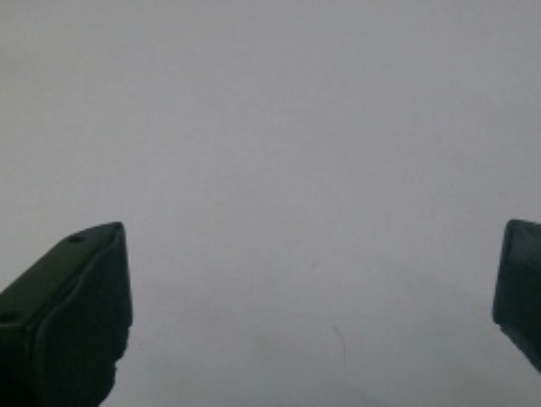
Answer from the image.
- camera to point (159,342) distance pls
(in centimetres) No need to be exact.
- 14 centimetres
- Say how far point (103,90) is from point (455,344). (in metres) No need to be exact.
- 0.19 metres
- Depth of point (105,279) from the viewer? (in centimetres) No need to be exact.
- 8 centimetres
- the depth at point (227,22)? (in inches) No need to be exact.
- 11 inches
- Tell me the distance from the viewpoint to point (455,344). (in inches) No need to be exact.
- 5 inches
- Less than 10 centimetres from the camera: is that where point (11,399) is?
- yes
